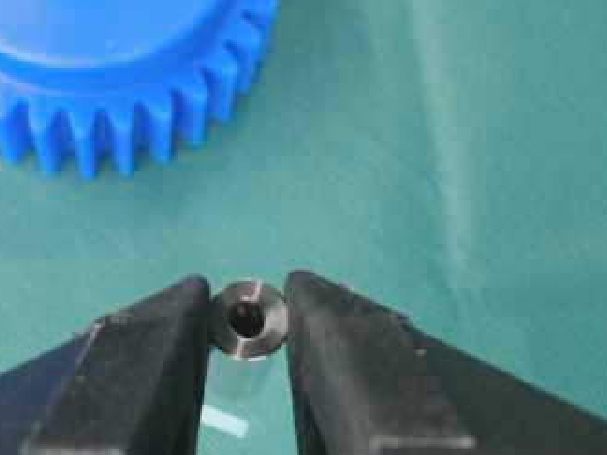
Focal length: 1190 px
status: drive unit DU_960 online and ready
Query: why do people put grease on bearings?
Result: it cuts down friction and wear so the parts turn smoothly and last longer.
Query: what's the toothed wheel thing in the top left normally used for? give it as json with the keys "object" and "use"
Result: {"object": "gear", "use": "meshing with other gears to pass on rotation"}
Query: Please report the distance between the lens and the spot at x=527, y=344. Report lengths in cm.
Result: Roughly 25.2 centimeters
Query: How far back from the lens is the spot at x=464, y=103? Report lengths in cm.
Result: Roughly 26.6 centimeters
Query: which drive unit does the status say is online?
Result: DU_960
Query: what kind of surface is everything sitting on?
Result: it's a smooth green surface, like a mat, with a few faint creases or light streaks.
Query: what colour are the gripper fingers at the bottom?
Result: black or dark grey
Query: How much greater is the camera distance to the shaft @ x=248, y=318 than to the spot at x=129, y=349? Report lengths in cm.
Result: Roughly 4.8 centimeters
